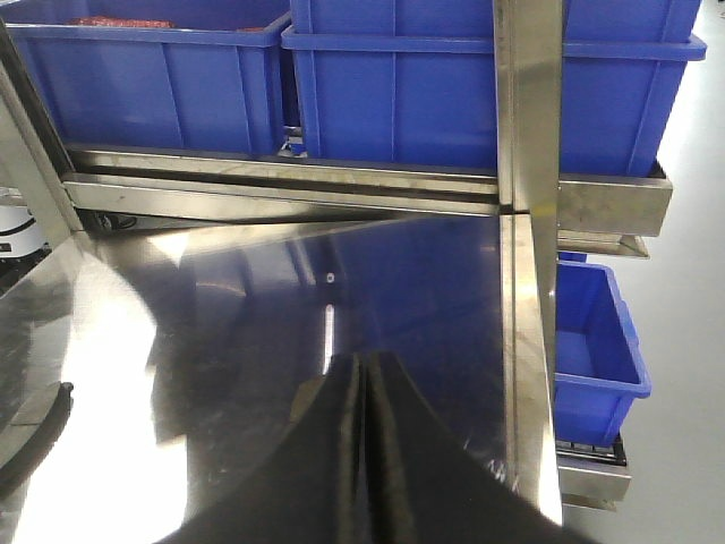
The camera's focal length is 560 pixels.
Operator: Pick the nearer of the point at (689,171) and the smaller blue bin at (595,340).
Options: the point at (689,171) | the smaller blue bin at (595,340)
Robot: the smaller blue bin at (595,340)
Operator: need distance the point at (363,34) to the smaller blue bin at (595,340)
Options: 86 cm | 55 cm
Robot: 86 cm
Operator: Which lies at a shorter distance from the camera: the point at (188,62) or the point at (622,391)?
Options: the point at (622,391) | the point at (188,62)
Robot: the point at (188,62)
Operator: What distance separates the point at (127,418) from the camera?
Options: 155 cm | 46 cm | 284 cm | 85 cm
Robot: 46 cm
